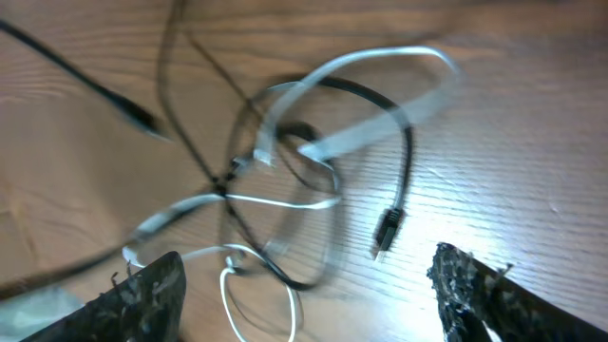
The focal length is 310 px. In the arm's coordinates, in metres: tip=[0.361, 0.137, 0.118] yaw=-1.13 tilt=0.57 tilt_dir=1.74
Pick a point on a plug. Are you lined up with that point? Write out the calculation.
Plug: pixel (391, 218)
Going straight down, the gripper lands at: (407, 176)
Gap right in the image ~ -0.008 m
Gap up in the image ~ -0.033 m
Image right, in the arm's axes = (cos(yaw), sin(yaw)) = (cos(-1.13), sin(-1.13)) = (0.427, -0.904)
Image up, in the arm's axes = (-sin(yaw), cos(yaw)) = (0.904, 0.427)
Move = gap right * image right + gap up * image up = -0.008 * (0.427, -0.904) + (-0.033) * (0.904, 0.427) = (-0.033, -0.007) m
Goal = tip + move = (0.361, 0.137) + (-0.033, -0.007) = (0.328, 0.130) m
Length of the move = sqrt((-0.033)**2 + (-0.007)**2) = 0.034 m
Lined up (within 0.02 m)? 0.034 >= 0.02, so no
